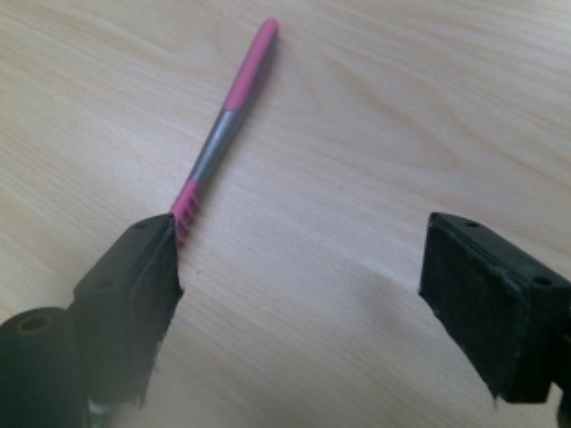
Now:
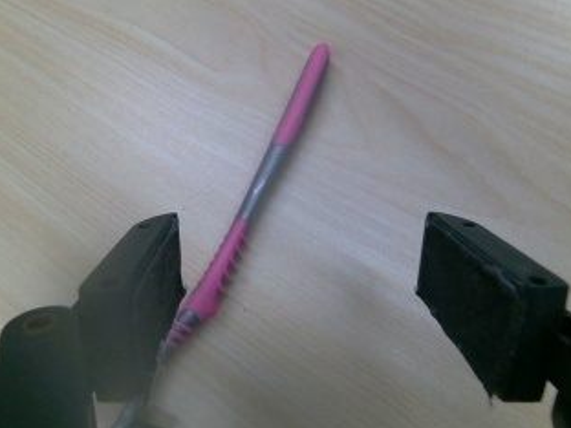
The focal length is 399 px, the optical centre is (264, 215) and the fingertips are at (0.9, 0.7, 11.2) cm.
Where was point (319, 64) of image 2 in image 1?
[267, 37]
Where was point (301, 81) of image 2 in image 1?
[249, 53]
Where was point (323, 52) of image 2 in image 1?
[271, 26]
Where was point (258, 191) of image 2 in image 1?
[209, 154]
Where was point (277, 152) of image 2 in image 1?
[227, 117]
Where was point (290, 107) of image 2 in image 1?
[239, 75]
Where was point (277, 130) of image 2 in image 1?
[227, 97]
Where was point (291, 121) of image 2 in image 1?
[241, 88]
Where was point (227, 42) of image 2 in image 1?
[184, 26]
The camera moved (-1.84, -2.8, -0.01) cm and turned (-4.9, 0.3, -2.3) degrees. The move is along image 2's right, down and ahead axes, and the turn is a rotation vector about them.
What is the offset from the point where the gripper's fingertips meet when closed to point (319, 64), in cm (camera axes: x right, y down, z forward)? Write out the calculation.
Same point in image 1: (267, 37)
Lens distortion: small
Without the rotation = (267, 37) rotated by (4.9, -0.3, 2.3) degrees = (273, -5)
Disparity in y = -5 − 64 = -69 px
Pixels from centre = -5 − 215 = -220 px
Depth = (focal length × move down − pixels from centre × move ahead) ÷ disparity = (399 × (-2.8) − (-220) × (-0.01)) ÷ (-69) = (-1117.2 − 2.2) ÷ (-69) = -1119.4 ÷ (-69) = 16.2 cm
Right of the camera = (x − centre x) × depth ÷ focal length = (319 − 264) × 16.2 ÷ 399 = 2.2 cm
Down from the camera = (y − centre y) × depth ÷ focal length = (64 − 215) × 16.2 ÷ 399 = -6.1 cm
From the fingertips = (right, down, depth) − fingertips = (2.2, -6.1, 16.2) − (0.9, 0.7, 11.2) = (1.3, -6.8, 5.0) cm
Between the fingers? no
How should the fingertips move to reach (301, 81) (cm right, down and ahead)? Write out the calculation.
Same point in image 1: (249, 53)
Lens distortion: small
Without the rotation = (249, 53) rotated by (4.9, -0.3, 2.3) degrees = (254, 11)
Disparity in y = 11 − 81 = -70 px
Pixels from centre = 11 − 215 = -204 px
Depth = (focal length × move down − pixels from centre × move ahead) ÷ disparity = (399 × (-2.8) − (-204) × (-0.01)) ÷ (-70) = (-1117.2 − 2.04) ÷ (-70) = -1119.24 ÷ (-70) = 16.0 cm
Right of the camera = (x − centre x) × depth ÷ focal length = (301 − 264) × 16.0 ÷ 399 = 1.5 cm
Down from the camera = (y − centre y) × depth ÷ focal length = (81 − 215) × 16.0 ÷ 399 = -5.4 cm
From the fingertips = (right, down, depth) − fingertips = (1.5, -5.4, 16.0) − (0.9, 0.7, 11.2) = (0.6, -6.1, 4.8) cm
Between the fingers? no
